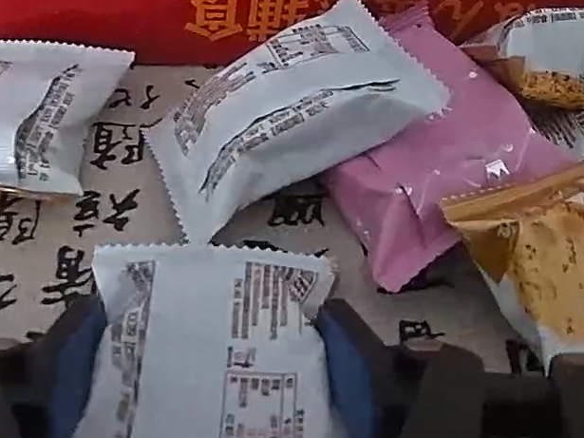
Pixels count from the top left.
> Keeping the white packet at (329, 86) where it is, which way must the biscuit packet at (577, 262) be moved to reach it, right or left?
left
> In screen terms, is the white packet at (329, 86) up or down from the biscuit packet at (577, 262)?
up
